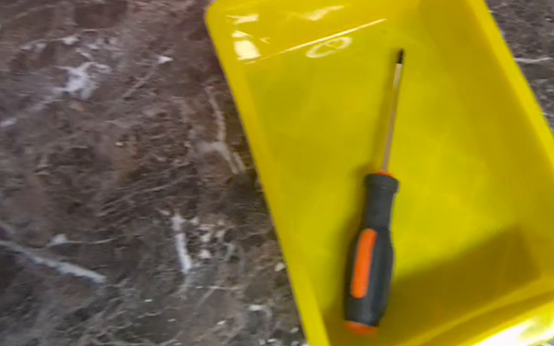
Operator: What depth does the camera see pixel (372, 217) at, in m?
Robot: 0.292 m
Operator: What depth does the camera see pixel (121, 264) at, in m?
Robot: 0.321 m
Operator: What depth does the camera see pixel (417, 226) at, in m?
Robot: 0.312 m
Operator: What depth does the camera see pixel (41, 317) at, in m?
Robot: 0.316 m
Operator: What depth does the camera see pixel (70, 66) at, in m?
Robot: 0.359 m
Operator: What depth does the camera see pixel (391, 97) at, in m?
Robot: 0.336 m
